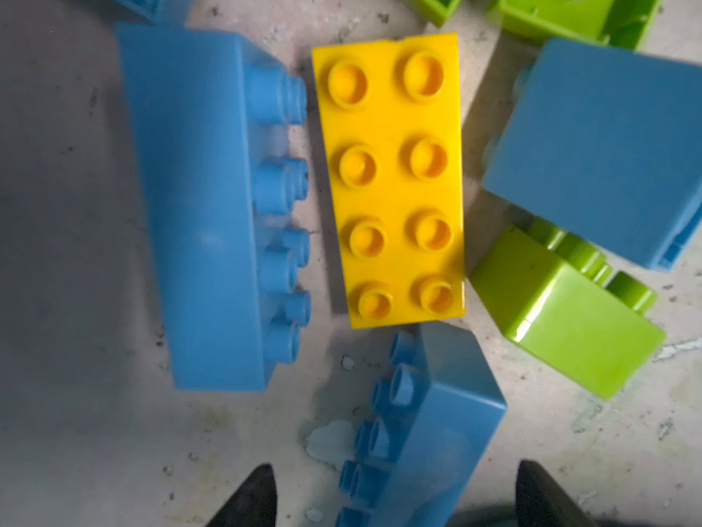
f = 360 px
### How much lateral travel brings the tool tip in line with the yellow brick located at 395,179, in metres? Tell me briefly.
From here, 0.001 m right.

### What's the range from the camera to the yellow brick located at 395,179, in metres? Tell me briefly.
0.085 m, roughly.

